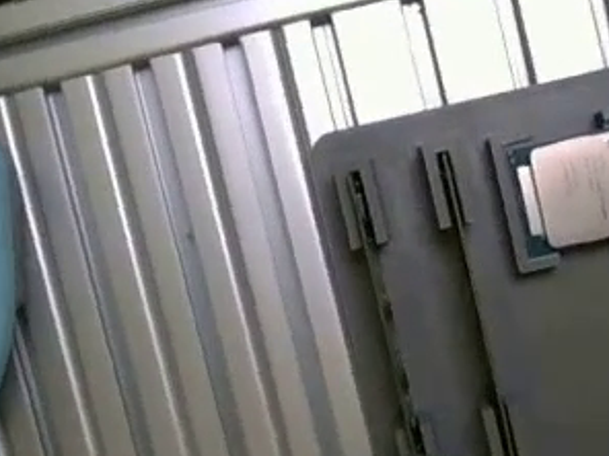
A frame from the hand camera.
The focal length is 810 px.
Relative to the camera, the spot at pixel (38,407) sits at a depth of 37.0 cm.
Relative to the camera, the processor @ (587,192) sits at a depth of 31.9 cm.
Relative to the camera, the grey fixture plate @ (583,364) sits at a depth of 33.3 cm.
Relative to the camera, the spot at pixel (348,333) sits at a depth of 35.4 cm.
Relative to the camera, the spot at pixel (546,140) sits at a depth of 33.4 cm.
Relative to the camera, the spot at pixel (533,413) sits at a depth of 33.6 cm.
